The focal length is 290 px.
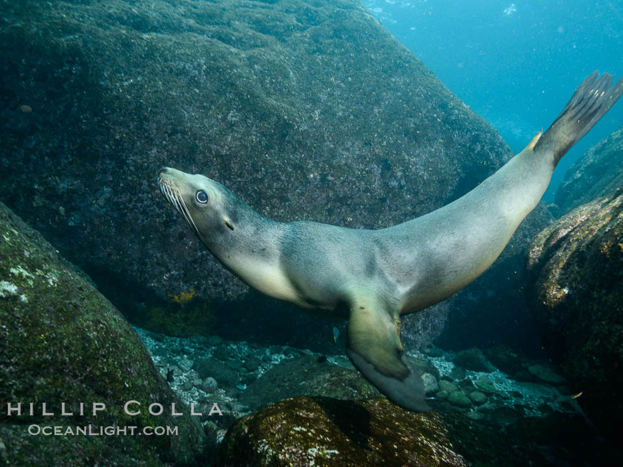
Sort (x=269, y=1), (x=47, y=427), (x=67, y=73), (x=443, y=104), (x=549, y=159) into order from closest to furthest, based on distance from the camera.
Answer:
1. (x=47, y=427)
2. (x=549, y=159)
3. (x=67, y=73)
4. (x=443, y=104)
5. (x=269, y=1)

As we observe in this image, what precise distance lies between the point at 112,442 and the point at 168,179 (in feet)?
6.04

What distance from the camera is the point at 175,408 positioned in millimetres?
2171

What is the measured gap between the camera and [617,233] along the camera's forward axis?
8.36 feet

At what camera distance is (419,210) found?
17.2 ft

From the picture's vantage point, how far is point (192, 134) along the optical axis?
412cm

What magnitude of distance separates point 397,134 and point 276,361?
4514mm

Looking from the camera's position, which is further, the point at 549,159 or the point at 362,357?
the point at 549,159

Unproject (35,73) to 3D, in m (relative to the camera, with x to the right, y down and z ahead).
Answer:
(-3.58, -2.08, 3.71)

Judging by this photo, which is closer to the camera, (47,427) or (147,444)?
(47,427)

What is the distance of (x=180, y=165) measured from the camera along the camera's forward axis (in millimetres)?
3986

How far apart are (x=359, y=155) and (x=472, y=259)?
9.83 feet

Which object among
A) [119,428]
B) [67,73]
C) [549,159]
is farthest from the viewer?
[67,73]

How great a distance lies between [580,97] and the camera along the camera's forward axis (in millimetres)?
3513

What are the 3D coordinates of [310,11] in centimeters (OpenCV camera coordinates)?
(-5, -590, 776)

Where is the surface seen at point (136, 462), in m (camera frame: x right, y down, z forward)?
(-0.96, 1.25, 1.57)

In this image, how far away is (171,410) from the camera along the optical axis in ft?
6.87

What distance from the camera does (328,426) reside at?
1.52m

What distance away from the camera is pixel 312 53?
6491mm

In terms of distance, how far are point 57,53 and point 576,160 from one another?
49.3 ft

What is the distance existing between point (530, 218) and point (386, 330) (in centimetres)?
495

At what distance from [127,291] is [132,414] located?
2.49 m

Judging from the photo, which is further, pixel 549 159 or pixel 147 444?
pixel 549 159
